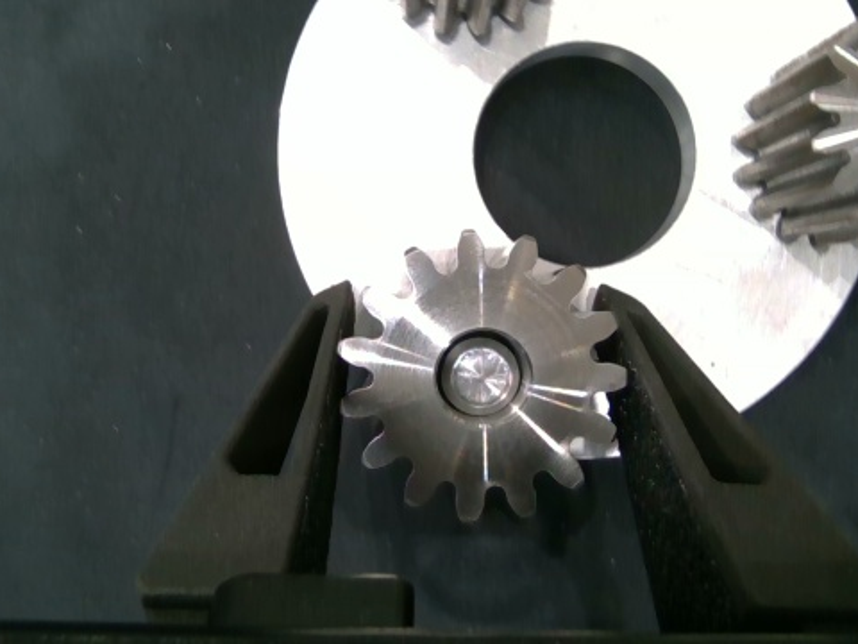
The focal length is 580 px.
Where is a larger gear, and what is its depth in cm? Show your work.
Location: (488, 378)
Edges: (478, 236), (486, 488)
Size in pixels = sqrt((486 - 478)^2 + (488 - 236)^2) = 252 px
Real size: about 4.2 cm
Depth = focal length * real size / size in pixels = 580 * 4.2 / 252 = 9.7 cm
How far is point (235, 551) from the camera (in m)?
0.067
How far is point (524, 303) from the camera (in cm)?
9.7
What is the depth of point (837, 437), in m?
0.143
